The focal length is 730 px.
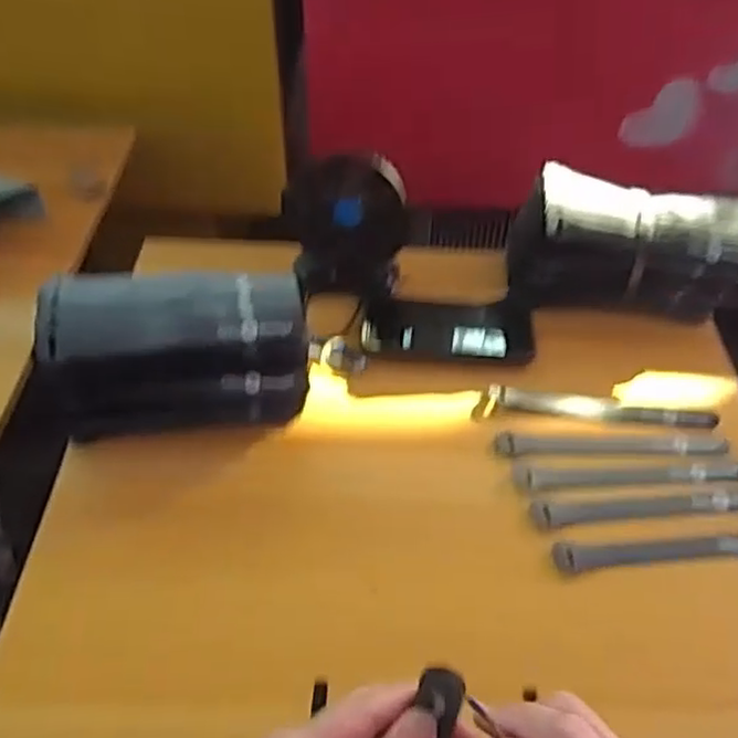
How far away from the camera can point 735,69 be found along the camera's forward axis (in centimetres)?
104.1

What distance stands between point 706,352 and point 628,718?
35.1cm

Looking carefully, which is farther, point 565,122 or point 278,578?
point 565,122

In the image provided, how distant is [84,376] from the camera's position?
22.15 inches

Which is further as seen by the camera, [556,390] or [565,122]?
[565,122]

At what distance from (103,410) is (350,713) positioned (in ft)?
1.165

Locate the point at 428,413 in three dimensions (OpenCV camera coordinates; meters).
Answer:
(0.053, 0.040, 0.652)

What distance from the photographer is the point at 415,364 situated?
68.5cm

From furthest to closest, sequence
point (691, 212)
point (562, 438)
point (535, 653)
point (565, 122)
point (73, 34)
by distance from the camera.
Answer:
point (565, 122)
point (73, 34)
point (691, 212)
point (562, 438)
point (535, 653)

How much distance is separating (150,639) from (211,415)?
0.179 meters

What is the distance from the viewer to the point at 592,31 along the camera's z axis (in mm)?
1205

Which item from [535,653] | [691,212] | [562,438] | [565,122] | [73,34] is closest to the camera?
[535,653]

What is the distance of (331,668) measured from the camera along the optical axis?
55.1 centimetres

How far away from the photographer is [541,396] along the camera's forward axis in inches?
26.16

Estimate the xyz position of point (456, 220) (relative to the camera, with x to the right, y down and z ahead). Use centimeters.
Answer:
(15.8, -26.8, 131.9)

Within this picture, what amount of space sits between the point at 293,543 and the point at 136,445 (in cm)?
15.1

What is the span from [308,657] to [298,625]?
0.080 feet

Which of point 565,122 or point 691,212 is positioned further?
point 565,122

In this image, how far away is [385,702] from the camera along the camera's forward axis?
318 mm

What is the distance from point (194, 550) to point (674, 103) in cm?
90.8

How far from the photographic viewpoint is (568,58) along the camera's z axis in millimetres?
1237

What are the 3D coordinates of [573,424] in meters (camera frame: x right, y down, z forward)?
(0.181, 0.049, 0.644)

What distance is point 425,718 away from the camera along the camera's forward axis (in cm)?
30.7
